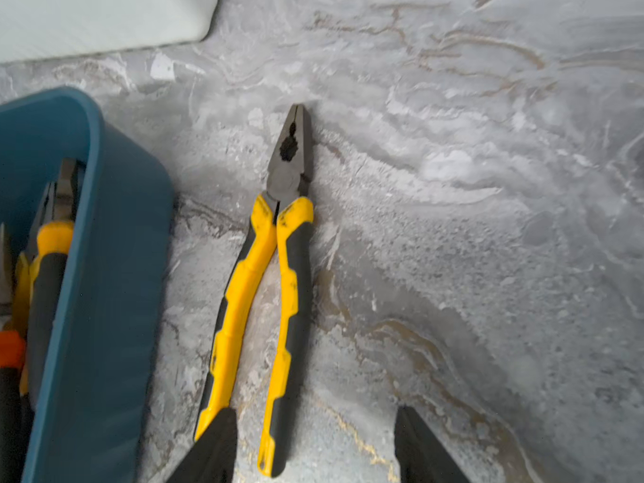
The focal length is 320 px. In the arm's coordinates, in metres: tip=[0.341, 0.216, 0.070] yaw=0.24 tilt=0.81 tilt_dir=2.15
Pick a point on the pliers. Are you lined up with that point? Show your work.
Pliers: at (281, 227)
Spot straight below the gripper: (361, 399)
Offset right in the image: about -0.036 m
Offset up in the image: about 0.077 m
Image right, in the arm's axes = (cos(yaw), sin(yaw)) = (cos(0.24), sin(0.24)) = (0.971, 0.238)
Image up, in the arm's axes = (-sin(yaw), cos(yaw)) = (-0.238, 0.971)
Move = offset right * image right + offset up * image up = -0.036 * (0.971, 0.238) + 0.077 * (-0.238, 0.971) = (-0.053, 0.066) m
Goal = tip + move = (0.341, 0.216) + (-0.053, 0.066) = (0.288, 0.282) m
Distance to move = sqrt((-0.053)^2 + 0.066^2) = 0.085 m
Lined up (within 0.02 m)? 0.085 >= 0.02, so no
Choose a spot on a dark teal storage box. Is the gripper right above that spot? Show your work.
Dark teal storage box: at (4, 156)
Spot straight below the gripper: (361, 399)
Offset right in the image: about -0.246 m
Offset up in the image: about 0.142 m
Image right, in the arm's axes = (cos(yaw), sin(yaw)) = (cos(0.24), sin(0.24)) = (0.971, 0.238)
Image up, in the arm's axes = (-sin(yaw), cos(yaw)) = (-0.238, 0.971)
Move = offset right * image right + offset up * image up = -0.246 * (0.971, 0.238) + 0.142 * (-0.238, 0.971) = (-0.273, 0.079) m
Goal = tip + move = (0.341, 0.216) + (-0.273, 0.079) = (0.068, 0.295) m
Distance to move = sqrt((-0.273)^2 + 0.079^2) = 0.284 m
Lined up (within 0.02 m)? 0.284 >= 0.02, so no
